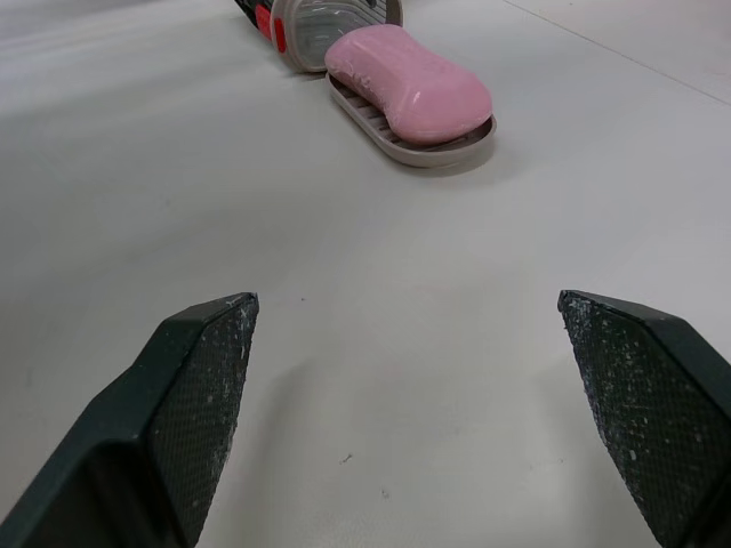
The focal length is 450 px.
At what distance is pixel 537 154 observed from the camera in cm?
19.1

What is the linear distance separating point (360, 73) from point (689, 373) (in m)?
0.184

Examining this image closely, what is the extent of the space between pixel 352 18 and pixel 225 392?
0.746 ft

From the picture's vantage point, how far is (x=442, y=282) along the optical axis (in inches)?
5.65

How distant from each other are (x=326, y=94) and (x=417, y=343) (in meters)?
0.169

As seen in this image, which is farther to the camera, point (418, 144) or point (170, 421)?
point (418, 144)

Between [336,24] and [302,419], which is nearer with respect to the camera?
[302,419]

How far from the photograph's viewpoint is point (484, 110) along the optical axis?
0.598 feet

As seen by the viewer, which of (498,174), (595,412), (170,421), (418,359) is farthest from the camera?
(498,174)

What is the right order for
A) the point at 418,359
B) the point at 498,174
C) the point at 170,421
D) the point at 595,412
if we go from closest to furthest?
the point at 170,421
the point at 595,412
the point at 418,359
the point at 498,174

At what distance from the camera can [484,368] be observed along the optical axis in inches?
4.77

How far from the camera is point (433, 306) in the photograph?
0.137 m

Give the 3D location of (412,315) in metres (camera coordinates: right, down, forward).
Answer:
(0.014, 0.012, 0.135)

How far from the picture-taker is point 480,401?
0.115 meters

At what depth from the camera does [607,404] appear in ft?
0.273

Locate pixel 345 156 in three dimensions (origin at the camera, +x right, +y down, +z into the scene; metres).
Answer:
(-0.010, -0.053, 0.202)

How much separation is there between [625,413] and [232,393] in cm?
7.1

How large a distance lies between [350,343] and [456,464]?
0.043 meters

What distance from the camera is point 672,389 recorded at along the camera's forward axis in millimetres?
65

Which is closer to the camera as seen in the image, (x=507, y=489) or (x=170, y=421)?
(x=170, y=421)

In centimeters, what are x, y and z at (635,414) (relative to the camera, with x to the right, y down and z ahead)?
(4.5, 2.3, 7.4)

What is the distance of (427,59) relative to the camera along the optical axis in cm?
19.8

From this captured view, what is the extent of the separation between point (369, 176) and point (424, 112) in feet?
0.112
